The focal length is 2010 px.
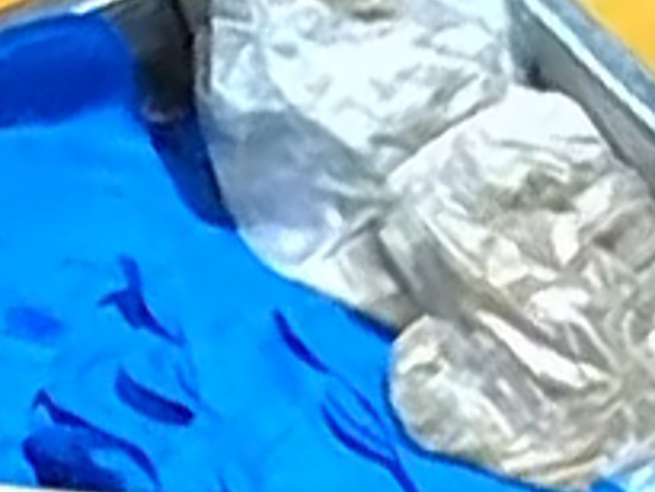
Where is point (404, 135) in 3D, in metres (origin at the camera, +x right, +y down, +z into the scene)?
(0.019, -0.027, 0.500)

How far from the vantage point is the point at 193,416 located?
430 millimetres

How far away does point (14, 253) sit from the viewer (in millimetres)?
474

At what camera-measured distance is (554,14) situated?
20.83 inches

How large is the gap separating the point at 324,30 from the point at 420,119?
0.03 metres

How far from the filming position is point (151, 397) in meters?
0.43

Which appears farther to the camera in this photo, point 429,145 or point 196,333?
point 429,145

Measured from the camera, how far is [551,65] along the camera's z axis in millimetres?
527

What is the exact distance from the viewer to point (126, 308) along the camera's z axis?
452 millimetres

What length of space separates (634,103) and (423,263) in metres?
0.08

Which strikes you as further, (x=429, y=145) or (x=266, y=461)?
(x=429, y=145)

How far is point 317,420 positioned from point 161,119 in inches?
5.06

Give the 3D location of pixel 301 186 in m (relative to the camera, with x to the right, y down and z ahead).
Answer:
(-0.006, -0.015, 0.503)

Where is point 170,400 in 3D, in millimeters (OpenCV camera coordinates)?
(-34, 33, 432)

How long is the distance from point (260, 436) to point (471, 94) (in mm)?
124

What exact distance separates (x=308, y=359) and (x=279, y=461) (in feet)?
0.12

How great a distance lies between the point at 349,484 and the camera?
1.419ft

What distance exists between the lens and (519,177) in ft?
1.63

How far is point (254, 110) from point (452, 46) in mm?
57

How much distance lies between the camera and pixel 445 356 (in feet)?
1.51

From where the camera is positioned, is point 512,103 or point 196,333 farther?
point 512,103
